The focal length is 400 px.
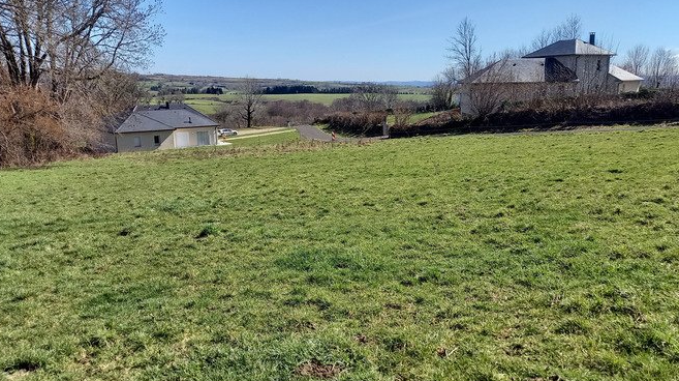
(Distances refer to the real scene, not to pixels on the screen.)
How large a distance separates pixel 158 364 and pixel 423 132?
86.4 feet

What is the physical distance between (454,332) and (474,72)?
35.8 meters

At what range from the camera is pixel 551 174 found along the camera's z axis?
9.95 m

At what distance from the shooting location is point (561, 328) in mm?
3487

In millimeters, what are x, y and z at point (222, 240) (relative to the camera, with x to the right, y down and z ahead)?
(-2027, 876, 7087)

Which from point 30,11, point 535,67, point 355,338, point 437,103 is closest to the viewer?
point 355,338

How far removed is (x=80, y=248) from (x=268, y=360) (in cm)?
522

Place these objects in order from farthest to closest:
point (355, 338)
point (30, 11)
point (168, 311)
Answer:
point (30, 11), point (168, 311), point (355, 338)

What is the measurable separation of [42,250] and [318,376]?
20.3 feet

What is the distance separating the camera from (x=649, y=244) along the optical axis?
502 cm

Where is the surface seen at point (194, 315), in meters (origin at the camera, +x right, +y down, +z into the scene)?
(-1.57, 1.36, 4.43)

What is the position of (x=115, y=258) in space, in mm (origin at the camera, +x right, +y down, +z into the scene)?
(-3540, 1074, 6501)

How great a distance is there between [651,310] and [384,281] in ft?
8.85

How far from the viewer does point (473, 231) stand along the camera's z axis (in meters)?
6.50

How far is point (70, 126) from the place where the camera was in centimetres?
2024

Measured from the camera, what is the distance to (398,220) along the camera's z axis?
7556 millimetres

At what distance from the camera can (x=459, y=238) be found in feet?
20.5

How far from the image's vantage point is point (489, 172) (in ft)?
36.3

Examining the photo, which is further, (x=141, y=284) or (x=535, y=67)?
(x=535, y=67)

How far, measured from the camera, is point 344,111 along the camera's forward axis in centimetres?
5990

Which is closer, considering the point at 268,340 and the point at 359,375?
the point at 359,375

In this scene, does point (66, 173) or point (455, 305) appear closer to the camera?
point (455, 305)

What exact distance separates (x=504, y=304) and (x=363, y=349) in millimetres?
1636
